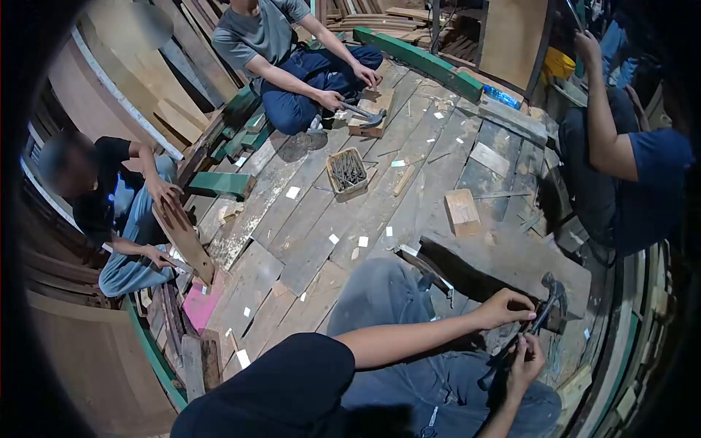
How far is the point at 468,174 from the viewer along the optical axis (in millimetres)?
738

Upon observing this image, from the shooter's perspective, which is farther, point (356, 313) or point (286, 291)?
point (286, 291)

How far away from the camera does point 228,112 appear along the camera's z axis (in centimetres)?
103.1

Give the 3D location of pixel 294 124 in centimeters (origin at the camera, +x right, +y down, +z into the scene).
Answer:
(-24.4, -34.7, 77.9)

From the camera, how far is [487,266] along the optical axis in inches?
18.28

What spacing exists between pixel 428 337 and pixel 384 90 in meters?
1.023

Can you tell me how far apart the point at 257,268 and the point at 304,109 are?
2.103 ft

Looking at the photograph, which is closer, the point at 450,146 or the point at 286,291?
the point at 286,291

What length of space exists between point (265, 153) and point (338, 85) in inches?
19.27

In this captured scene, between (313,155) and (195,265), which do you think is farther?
(313,155)

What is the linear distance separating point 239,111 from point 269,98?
1.255 ft

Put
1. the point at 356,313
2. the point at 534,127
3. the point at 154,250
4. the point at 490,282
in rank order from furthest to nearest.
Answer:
the point at 534,127 > the point at 154,250 > the point at 490,282 > the point at 356,313

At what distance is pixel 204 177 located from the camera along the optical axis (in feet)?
3.320

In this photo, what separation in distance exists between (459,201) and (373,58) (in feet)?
2.885

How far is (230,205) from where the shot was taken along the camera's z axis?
881 millimetres

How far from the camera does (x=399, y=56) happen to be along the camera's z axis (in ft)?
3.653

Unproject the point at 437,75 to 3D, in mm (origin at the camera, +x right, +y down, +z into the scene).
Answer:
(425, -745, 974)

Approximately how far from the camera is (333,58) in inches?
36.45

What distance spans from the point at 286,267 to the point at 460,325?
576 mm

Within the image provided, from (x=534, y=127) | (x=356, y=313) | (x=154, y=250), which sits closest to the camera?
(x=356, y=313)

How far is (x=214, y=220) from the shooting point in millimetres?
885

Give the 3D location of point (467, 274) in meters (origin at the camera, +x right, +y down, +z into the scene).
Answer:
(0.286, 0.158, 0.526)

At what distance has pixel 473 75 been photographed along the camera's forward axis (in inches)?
38.37
